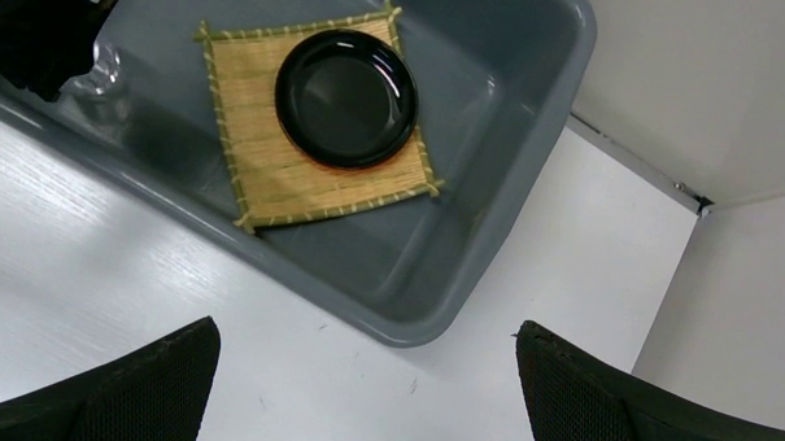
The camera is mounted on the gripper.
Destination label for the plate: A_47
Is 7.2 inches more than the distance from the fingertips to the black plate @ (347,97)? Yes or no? No.
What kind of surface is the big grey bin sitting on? A smooth white tabletop
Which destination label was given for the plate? A_47
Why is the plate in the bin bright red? It isn't red; the plate is black.
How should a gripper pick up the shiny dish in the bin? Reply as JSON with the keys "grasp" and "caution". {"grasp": "hold it by the rim", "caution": "grip gently and keep it level, as the glossy surface may be slippery"}
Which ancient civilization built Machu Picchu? The Inca
